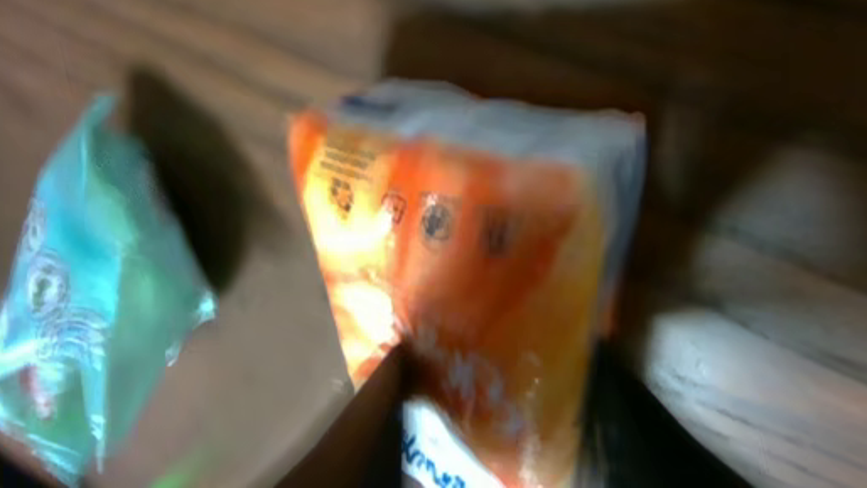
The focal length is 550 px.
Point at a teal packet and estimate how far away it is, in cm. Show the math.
Position in the image: (76, 304)
Edge pixels: (21, 240), (176, 356)
Apparent size = √((176 − 21)² + (356 − 240)²) = 194 px
True size ≈ 4.5 cm
Depth = focal length × true size ÷ apparent size = 550 × 4.5 ÷ 194 = 12.8 cm
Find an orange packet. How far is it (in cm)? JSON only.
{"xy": [474, 286], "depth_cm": 7.1}
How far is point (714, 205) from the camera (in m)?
0.083
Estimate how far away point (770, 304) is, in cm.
8.6
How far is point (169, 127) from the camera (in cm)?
14.0
